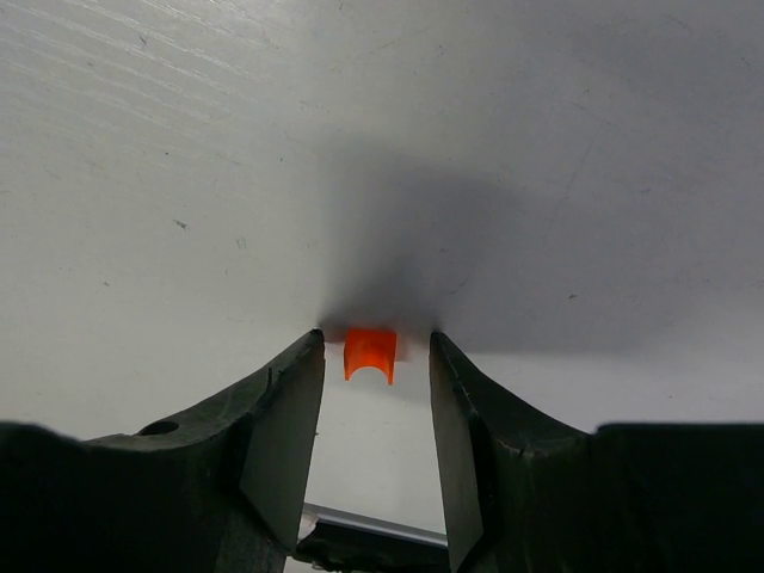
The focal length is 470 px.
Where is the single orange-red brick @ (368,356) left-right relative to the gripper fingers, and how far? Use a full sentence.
The arm's lateral step to align the jaws with the single orange-red brick @ (368,356) is 0.2 cm to the left.

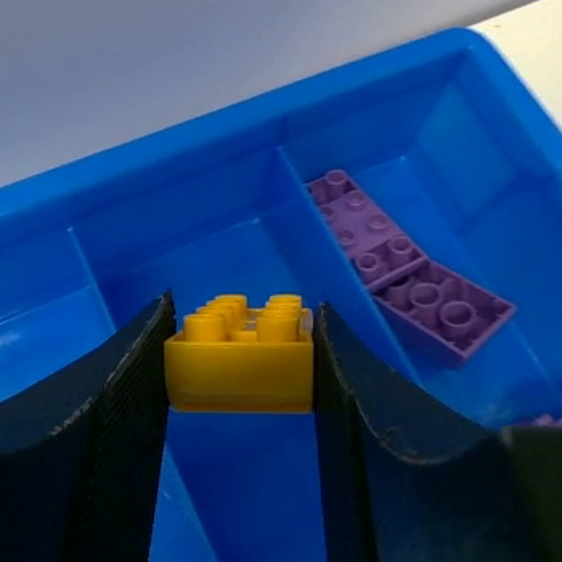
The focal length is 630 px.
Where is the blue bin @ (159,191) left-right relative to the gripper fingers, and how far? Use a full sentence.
The arm's lateral step to align the jaws with the blue bin is 3.3 cm to the left.

